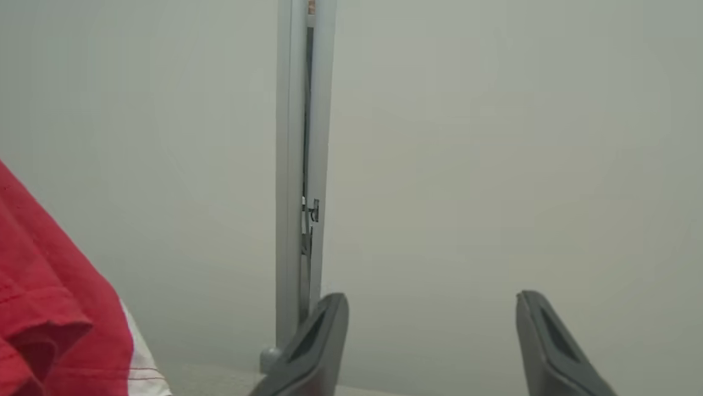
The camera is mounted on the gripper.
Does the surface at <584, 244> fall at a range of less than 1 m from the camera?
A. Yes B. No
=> A.
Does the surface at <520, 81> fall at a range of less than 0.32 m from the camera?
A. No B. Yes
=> A.
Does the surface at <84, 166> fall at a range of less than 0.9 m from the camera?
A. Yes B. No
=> A.
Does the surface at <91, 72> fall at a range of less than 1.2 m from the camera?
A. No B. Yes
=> B.
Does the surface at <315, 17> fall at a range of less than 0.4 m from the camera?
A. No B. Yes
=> A.
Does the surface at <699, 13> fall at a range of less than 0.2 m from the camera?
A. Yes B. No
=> B.
